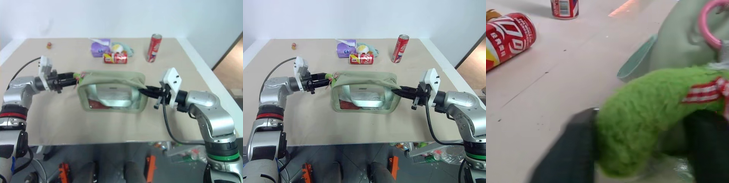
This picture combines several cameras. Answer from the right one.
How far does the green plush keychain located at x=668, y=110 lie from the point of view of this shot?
It's roughly 8.0 cm from the lens.
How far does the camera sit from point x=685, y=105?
The camera is 8.2 cm from point x=685, y=105.
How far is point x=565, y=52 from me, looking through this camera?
Around 38.0 cm.
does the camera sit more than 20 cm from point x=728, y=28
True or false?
false
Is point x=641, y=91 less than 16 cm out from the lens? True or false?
true
